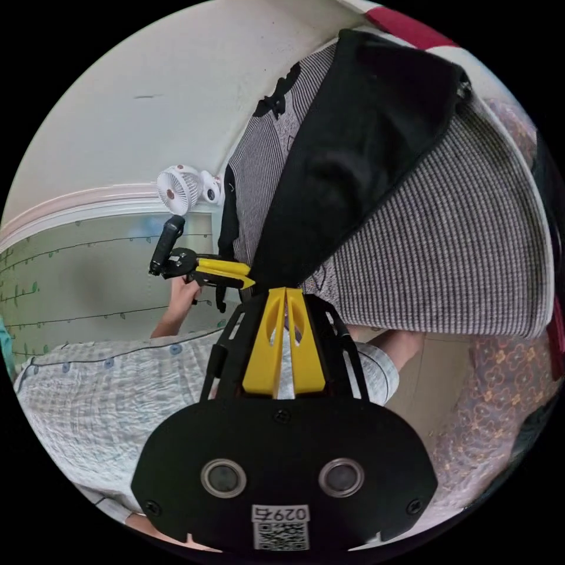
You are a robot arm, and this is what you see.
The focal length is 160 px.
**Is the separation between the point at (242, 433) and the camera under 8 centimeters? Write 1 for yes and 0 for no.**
1

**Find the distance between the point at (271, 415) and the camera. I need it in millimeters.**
44 millimeters

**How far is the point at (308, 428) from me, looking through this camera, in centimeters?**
4.0 centimeters

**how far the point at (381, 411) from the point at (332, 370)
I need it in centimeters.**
2.7 centimeters

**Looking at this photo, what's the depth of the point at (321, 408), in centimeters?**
4.5 centimeters

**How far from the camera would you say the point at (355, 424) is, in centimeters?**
3.9 centimeters

